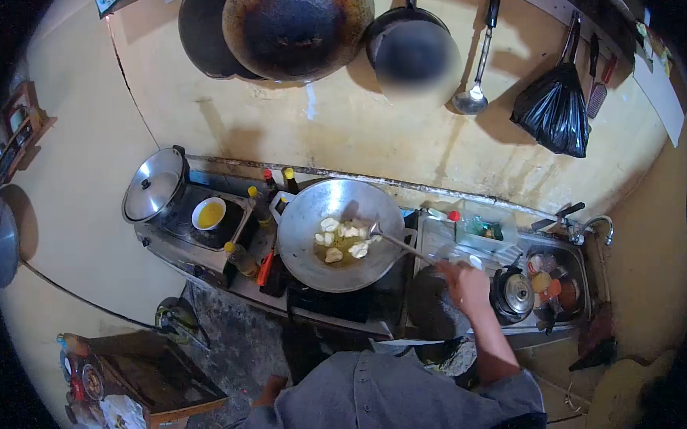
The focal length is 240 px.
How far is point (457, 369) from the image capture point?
87.7 cm

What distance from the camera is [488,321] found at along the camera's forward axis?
0.331m

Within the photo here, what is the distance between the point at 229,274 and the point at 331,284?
420 mm

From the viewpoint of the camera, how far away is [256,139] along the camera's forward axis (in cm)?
80.0

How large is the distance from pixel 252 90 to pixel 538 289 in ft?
4.266

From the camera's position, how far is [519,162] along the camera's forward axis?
1.920 ft

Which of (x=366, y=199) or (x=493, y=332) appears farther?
(x=366, y=199)

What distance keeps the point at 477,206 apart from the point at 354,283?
513 mm

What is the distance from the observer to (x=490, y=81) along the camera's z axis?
40.3 cm

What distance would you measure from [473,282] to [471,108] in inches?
16.58

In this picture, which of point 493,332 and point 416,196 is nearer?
point 493,332

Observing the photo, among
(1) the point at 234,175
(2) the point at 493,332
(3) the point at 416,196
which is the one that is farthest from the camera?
(1) the point at 234,175

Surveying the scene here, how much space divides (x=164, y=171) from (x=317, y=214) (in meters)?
0.762

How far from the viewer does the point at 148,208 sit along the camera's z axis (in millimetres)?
784

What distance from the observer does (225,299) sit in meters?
1.405

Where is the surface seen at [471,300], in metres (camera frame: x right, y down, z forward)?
(0.228, 0.156, 0.355)

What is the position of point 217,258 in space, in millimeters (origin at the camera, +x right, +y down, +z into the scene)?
(-471, 166, 778)

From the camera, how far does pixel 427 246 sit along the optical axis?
784 mm

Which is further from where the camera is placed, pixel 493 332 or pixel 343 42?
pixel 343 42

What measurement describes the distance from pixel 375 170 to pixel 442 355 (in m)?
0.917

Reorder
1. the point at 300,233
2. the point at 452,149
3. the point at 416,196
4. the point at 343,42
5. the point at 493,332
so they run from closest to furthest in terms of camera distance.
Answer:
the point at 493,332 → the point at 343,42 → the point at 452,149 → the point at 300,233 → the point at 416,196

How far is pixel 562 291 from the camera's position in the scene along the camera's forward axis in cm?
65.7

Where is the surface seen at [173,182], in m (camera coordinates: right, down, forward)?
(-0.746, -0.137, 0.822)
